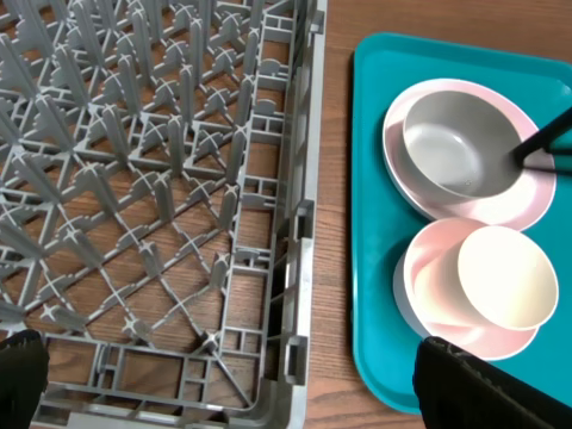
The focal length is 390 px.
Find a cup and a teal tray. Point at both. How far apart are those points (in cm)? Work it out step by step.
Cup: at (486, 285), depth: about 27.8 cm
Teal tray: at (563, 364), depth: about 35.3 cm
Difference across the image: about 14.8 cm
Depth difference = 35.3 - 27.8 = 7.5 cm
Total distance = sqrt(difference across the image^2 + depth difference^2) = sqrt(14.8^2 + 7.5^2) = 16.6 cm
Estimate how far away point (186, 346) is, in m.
0.325
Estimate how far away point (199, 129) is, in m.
0.390
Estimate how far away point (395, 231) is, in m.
0.384
